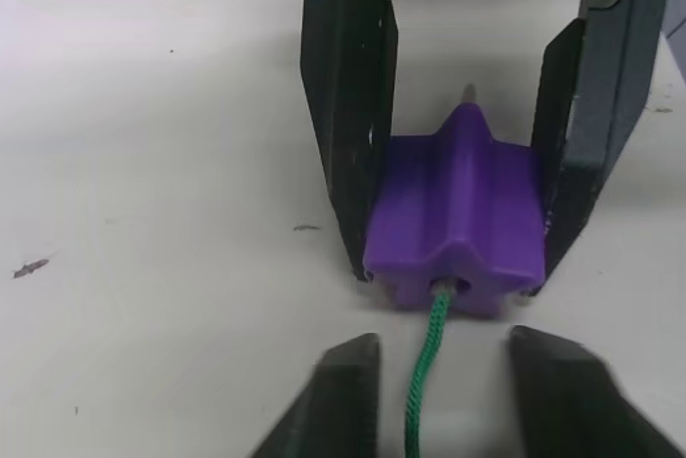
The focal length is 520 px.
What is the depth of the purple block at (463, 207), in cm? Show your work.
Physical size ~ 3.0 cm
Opposite edges: (379, 199), (542, 215)
Size in the image = sqrt((542 - 379)**2 + (215 - 199)**2) = 164 px
Depth = focal length * physical size / size in the image = 520 * 3.0 / 164 = 9.5 cm
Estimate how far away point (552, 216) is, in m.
0.093
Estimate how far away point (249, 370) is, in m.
0.100
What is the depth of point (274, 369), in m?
0.100
